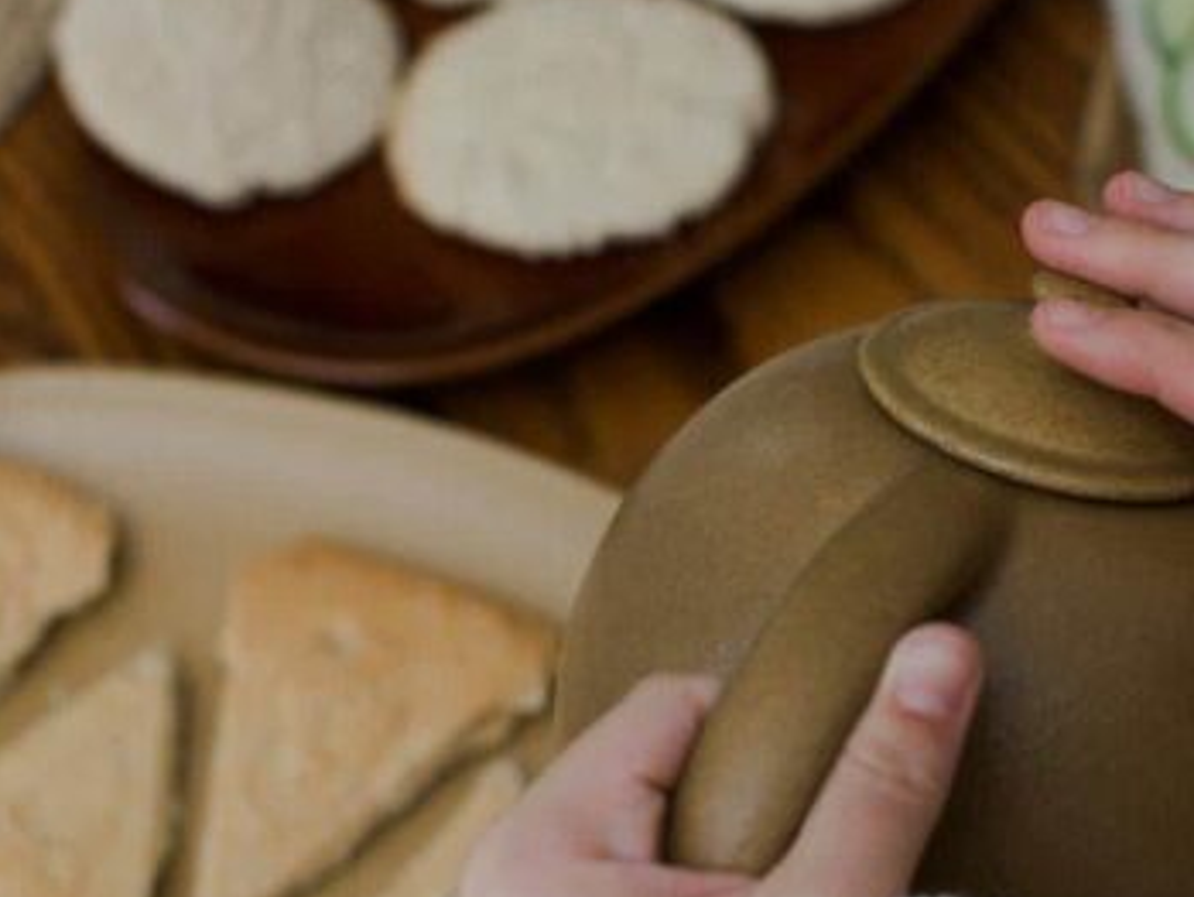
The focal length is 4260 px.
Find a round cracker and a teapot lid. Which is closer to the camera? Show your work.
Round cracker: at (579, 118), depth ≈ 100.5 cm
Teapot lid: at (1031, 409), depth ≈ 72.9 cm
Compare the depths: 72.9 < 100.5
Closer: teapot lid
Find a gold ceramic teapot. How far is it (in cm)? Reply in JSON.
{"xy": [1058, 717], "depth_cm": 71.7}
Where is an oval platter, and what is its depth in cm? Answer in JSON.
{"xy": [833, 80], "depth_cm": 101.9}
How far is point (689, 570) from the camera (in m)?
0.73
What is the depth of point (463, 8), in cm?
104.0
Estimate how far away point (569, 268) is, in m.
0.99
